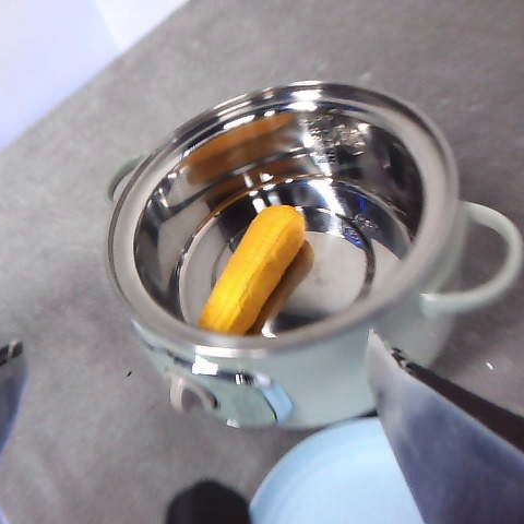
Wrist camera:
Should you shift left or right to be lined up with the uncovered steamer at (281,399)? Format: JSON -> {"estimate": "right"}
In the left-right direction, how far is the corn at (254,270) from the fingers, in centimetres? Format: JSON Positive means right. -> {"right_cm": 4.1}
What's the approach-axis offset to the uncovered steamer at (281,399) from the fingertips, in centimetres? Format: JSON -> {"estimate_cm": 13.2}
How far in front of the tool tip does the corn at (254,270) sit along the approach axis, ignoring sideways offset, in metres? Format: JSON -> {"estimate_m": 0.220}
